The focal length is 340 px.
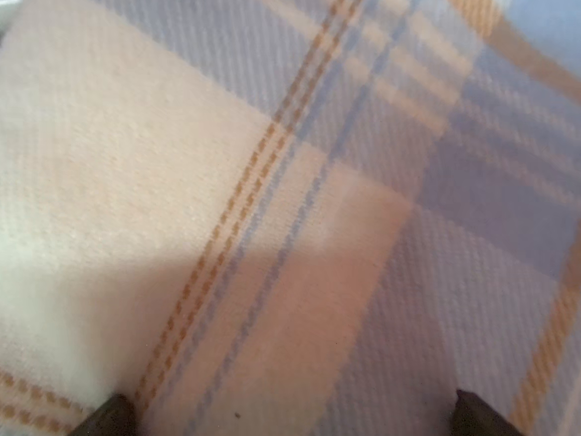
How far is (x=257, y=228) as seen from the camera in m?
0.095

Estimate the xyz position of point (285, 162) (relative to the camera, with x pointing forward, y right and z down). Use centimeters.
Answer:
(9.7, -0.2, -1.5)

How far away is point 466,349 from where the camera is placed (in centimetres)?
10.2

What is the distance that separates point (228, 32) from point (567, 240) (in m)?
0.119

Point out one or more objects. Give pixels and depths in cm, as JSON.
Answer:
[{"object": "scarf", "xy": [333, 190], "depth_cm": 9.9}]

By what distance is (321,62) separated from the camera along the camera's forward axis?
97 millimetres

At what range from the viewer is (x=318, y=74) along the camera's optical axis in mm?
97

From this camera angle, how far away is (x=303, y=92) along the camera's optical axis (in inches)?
3.80

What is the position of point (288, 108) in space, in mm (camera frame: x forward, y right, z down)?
(96, -1, -29)

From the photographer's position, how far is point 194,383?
0.300 ft

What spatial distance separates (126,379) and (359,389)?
0.214 feet

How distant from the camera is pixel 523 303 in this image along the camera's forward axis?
106 millimetres

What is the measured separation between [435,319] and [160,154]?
92 mm

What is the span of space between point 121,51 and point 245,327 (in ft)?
0.254

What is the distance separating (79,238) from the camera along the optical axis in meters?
0.086
